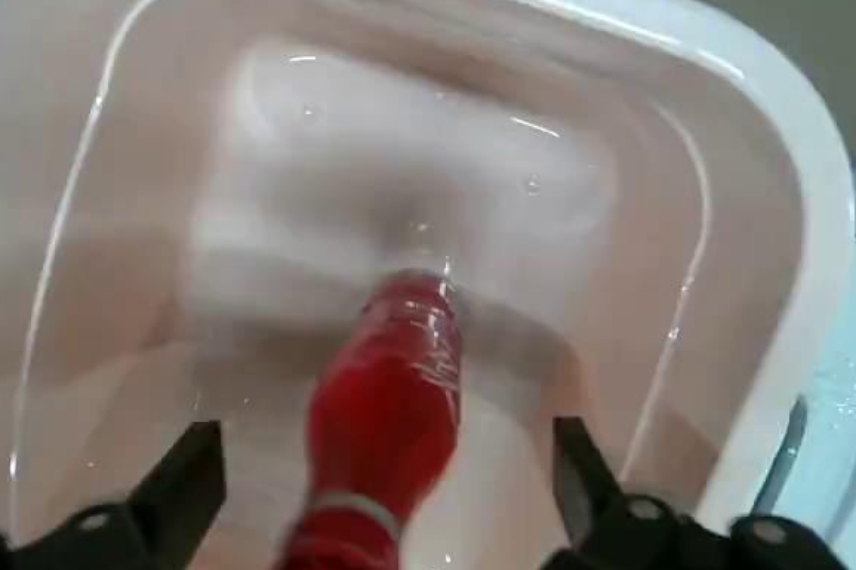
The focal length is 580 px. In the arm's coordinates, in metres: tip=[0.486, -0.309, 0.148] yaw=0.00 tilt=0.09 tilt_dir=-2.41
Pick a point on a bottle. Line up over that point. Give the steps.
Bottle: pixel (393, 399)
Spot straight below the gripper: (400, 390)
Gap right in the picture ≈ -0.002 m
Gap up in the picture ≈ -0.001 m
Picture right, in the arm's axes = (cos(yaw), sin(yaw)) = (cos(0.00), sin(0.00)) = (1.000, 0.000)
Picture up, in the arm's axes = (-sin(yaw), cos(yaw)) = (0.000, 1.000)
Move = gap right × picture right + gap up × picture up = -0.002 × (1.000, 0.000) + (-0.001) × (0.000, 1.000) = (-0.002, -0.001) m
Target = tip + move = (0.486, -0.309) + (-0.002, -0.001) = (0.484, -0.310) m
Distance to move = √((-0.002)² + (-0.001)²) = 0.002 m
Lined up before the move (within 0.02 m)? 0.002 < 0.02, so yes
